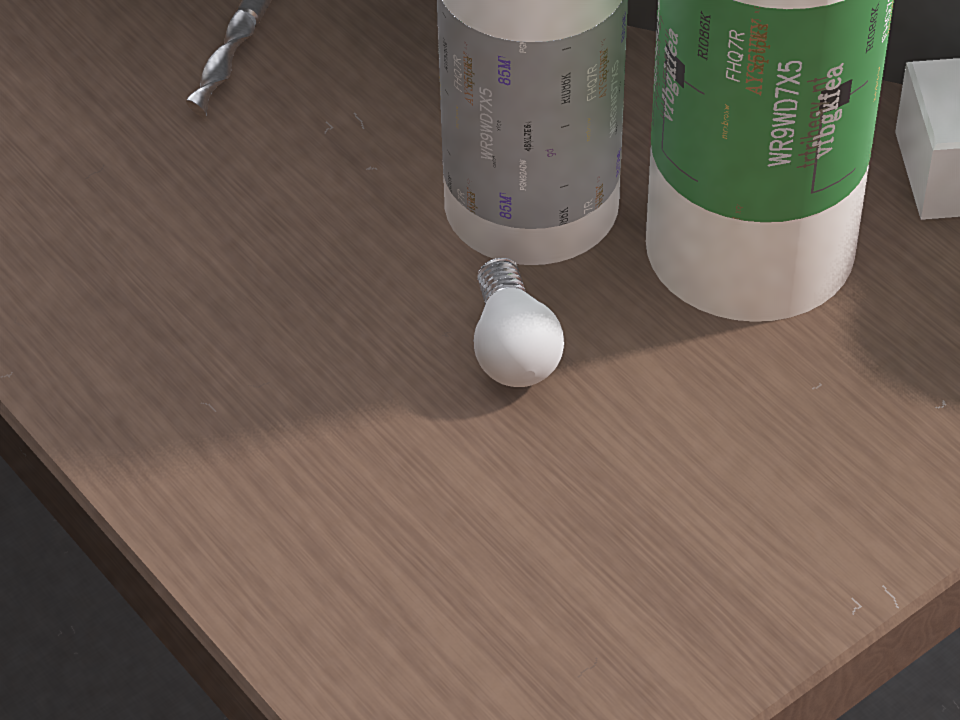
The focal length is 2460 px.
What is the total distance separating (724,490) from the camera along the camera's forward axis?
649 mm

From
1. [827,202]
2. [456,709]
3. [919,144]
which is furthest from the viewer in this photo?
[919,144]

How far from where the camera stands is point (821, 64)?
616 mm

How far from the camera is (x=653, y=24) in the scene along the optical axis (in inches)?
30.09

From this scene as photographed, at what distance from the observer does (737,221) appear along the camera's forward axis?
25.93 inches

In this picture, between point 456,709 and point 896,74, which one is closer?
point 456,709

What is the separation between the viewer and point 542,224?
690mm

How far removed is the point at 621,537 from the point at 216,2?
9.55 inches

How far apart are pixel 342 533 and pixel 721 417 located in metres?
0.108

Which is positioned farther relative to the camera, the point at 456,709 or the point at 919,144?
the point at 919,144

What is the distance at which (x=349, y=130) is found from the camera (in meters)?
0.739

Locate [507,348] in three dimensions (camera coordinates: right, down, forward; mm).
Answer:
(7, -3, 656)

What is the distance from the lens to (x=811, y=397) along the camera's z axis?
669mm

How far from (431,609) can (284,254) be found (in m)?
0.131

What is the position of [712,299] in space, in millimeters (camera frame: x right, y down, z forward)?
(65, -17, 685)

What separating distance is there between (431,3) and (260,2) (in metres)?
0.054

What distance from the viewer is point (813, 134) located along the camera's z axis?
2.081 feet
